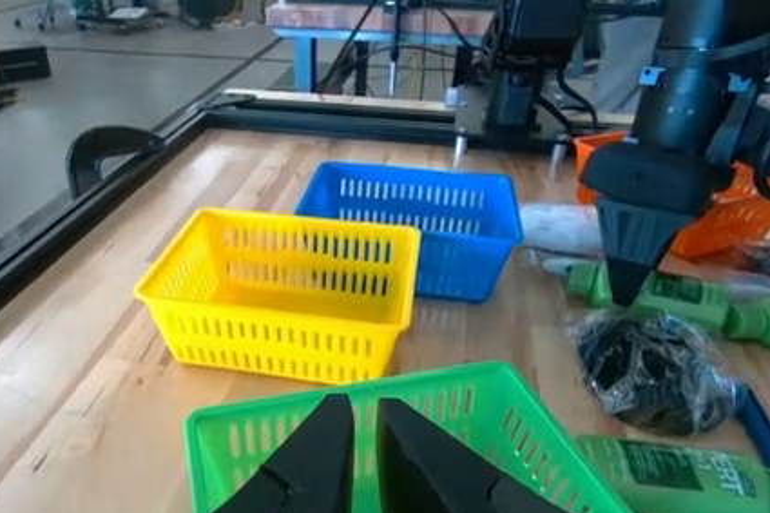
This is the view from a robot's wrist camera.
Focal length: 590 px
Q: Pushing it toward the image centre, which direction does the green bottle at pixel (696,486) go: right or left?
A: Left.
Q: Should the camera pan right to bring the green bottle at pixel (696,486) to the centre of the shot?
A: Yes.
